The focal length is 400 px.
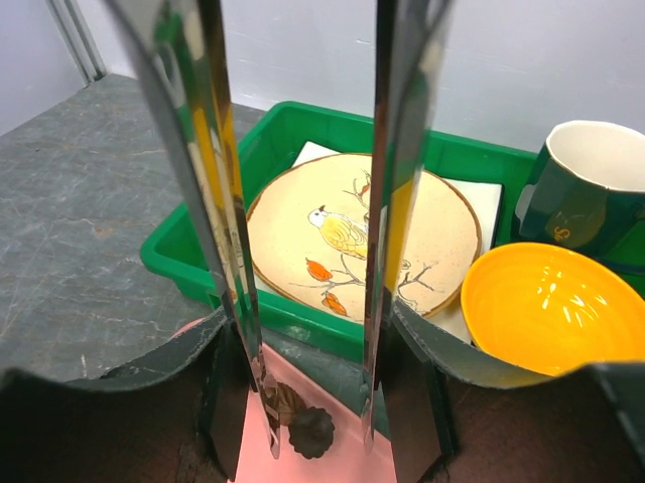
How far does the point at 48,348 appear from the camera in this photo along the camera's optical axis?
0.308 m

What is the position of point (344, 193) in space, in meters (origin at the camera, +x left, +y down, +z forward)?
(-0.023, -0.048, 0.387)

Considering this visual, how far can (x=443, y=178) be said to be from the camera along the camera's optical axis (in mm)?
402

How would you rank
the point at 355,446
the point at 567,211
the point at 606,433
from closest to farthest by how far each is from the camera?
the point at 606,433 < the point at 355,446 < the point at 567,211

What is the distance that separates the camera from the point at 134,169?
458mm

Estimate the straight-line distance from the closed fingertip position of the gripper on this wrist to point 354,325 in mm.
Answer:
107

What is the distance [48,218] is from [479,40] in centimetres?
47.7

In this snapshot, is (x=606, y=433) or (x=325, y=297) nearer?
(x=606, y=433)

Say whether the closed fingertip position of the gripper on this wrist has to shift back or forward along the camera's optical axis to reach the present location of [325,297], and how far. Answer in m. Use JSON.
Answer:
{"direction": "forward", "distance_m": 0.157}

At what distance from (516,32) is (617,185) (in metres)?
0.180

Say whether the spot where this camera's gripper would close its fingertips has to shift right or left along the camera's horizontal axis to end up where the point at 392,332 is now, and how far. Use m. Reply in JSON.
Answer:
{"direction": "right", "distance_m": 0.022}

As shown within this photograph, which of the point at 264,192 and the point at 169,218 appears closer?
the point at 169,218

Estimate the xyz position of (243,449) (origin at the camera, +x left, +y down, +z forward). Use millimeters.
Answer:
(51, 136, 256)

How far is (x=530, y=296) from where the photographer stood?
290mm

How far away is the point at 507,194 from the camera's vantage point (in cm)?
38.3

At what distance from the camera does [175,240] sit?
31.5 cm

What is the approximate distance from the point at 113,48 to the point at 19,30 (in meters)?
0.118

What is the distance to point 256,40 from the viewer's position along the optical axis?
50.1 centimetres

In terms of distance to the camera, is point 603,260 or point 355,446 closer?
point 355,446

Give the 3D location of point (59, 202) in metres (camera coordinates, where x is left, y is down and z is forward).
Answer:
(0.283, -0.043, 0.423)

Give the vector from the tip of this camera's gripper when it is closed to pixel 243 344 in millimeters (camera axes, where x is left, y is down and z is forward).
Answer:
(21, 10, -33)

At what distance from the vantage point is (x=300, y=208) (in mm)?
370

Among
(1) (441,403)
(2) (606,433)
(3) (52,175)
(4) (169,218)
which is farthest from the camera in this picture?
(3) (52,175)

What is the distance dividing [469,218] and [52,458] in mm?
345

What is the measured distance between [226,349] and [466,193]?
1.099 feet

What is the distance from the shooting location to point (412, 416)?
0.088m

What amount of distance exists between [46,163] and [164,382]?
1.707ft
